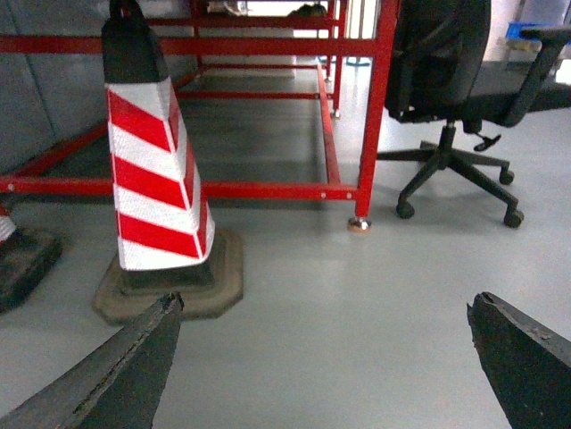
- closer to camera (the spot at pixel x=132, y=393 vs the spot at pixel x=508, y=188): The spot at pixel x=132, y=393.
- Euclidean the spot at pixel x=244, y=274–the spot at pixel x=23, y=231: 0.67 meters.
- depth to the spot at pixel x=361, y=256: 1.08 meters.
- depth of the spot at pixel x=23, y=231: 1.05 meters.
